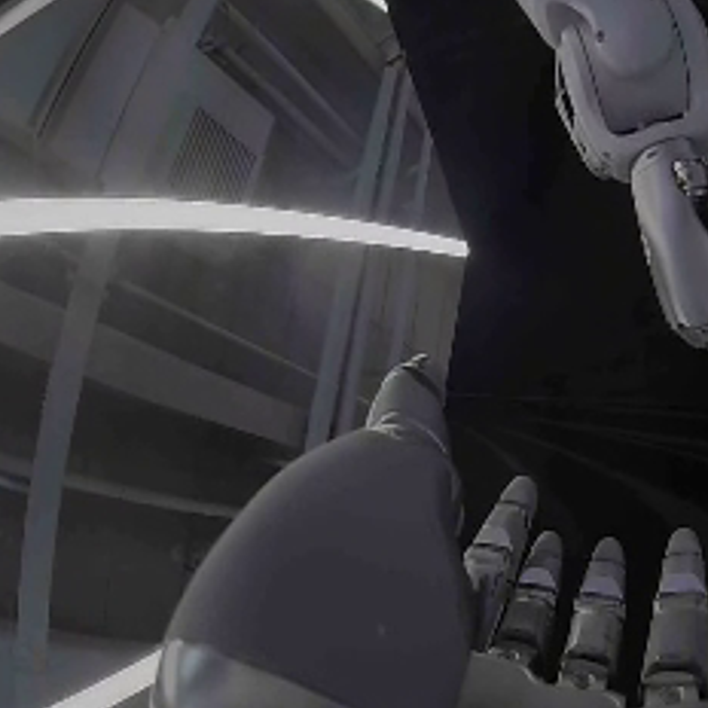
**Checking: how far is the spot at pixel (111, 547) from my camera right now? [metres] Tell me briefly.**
2.06 m.

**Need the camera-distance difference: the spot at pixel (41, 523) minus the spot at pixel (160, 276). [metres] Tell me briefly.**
I'd say -0.75 m.

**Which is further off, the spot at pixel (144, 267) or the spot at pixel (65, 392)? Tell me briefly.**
The spot at pixel (144, 267), I'd say.

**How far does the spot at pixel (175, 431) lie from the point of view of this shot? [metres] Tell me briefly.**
Around 2.25 m.

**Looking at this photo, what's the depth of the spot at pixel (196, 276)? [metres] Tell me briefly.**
2.39 m from the camera.

